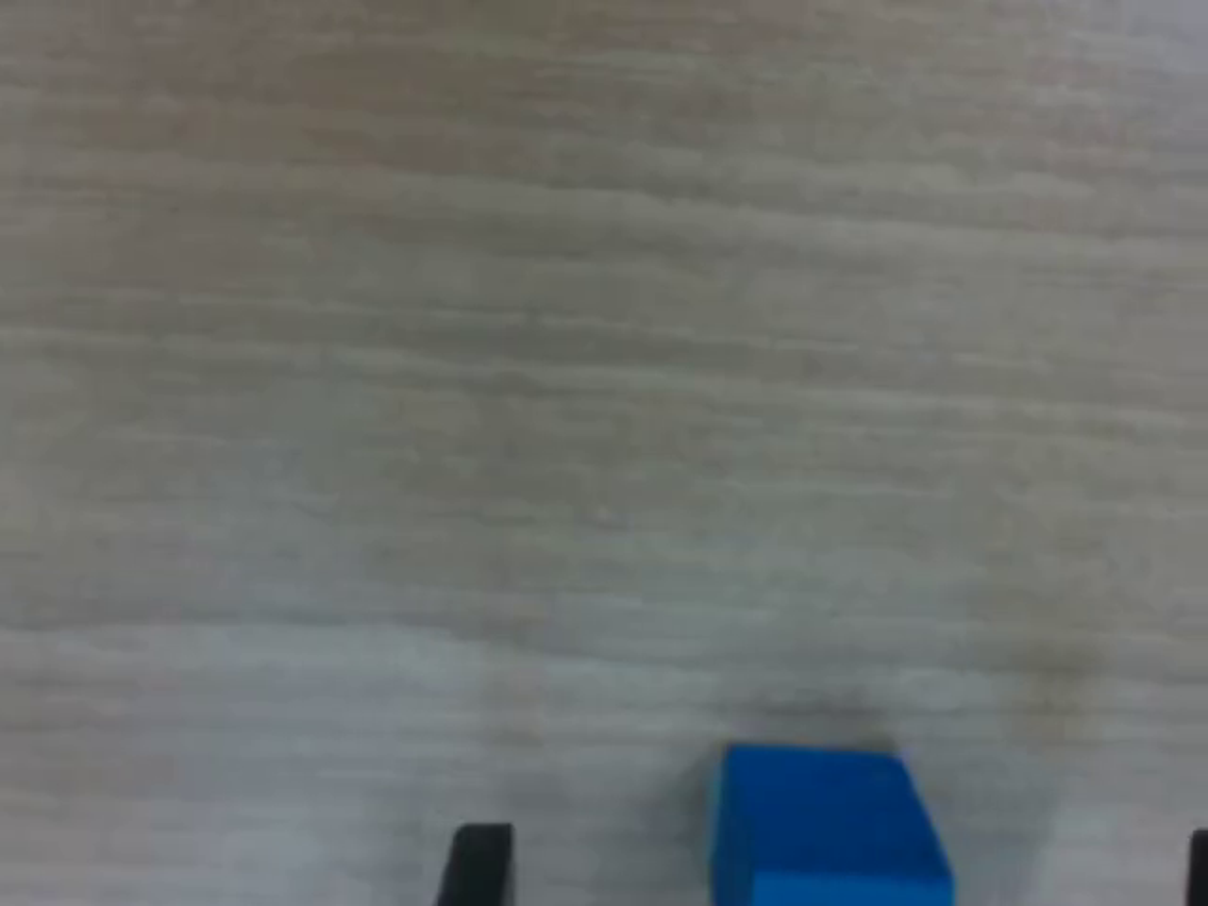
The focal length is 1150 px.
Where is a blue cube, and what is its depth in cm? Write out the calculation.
Location: (820, 829)
Endpoints: (716, 825), (931, 825)
Size in pixels = 931 - 716 = 215 px
Actual size ≈ 2.9 cm
Distance = focal length × actual size / size in pixels = 1150 × 2.9 / 215 = 15.5 cm
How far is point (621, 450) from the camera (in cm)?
14.7
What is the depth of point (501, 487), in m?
0.149
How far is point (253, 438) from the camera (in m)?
0.146
